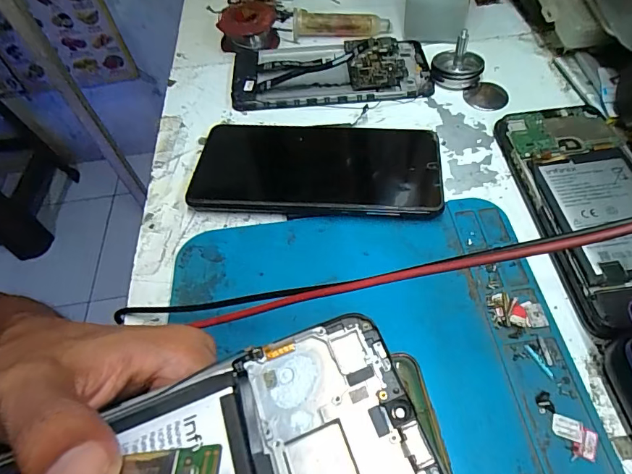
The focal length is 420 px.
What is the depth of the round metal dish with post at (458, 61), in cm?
33.2
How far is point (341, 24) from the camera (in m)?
0.377
